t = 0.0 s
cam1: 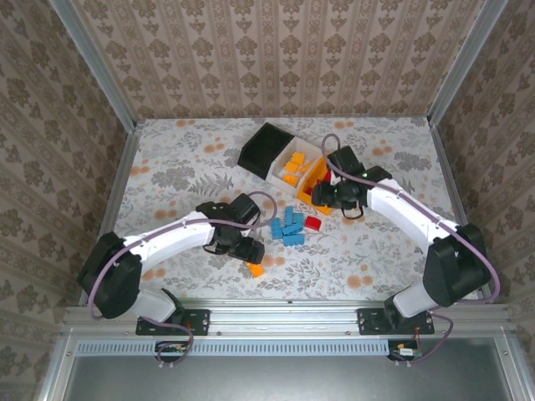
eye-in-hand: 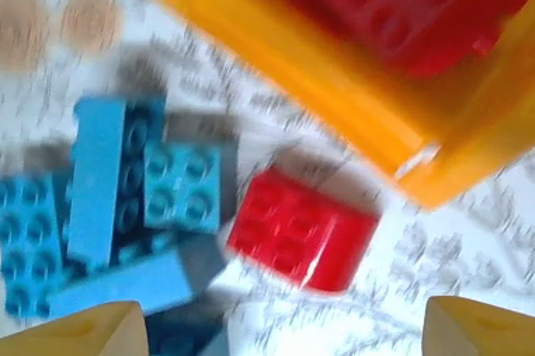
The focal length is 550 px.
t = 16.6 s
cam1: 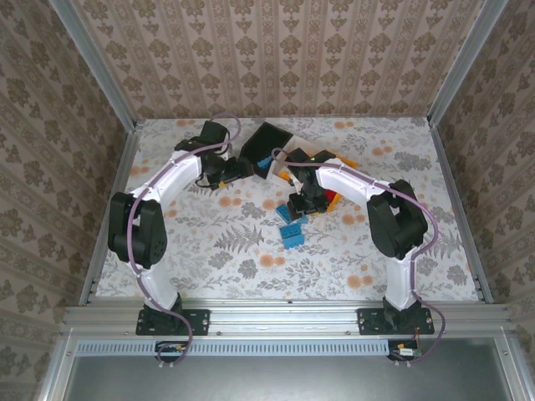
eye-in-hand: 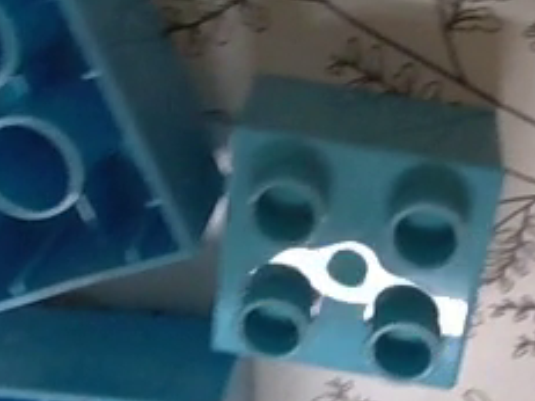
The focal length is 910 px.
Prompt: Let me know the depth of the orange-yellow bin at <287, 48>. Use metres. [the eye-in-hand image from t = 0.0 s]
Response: 0.168

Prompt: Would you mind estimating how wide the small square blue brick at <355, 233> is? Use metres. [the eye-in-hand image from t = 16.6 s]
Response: 0.030

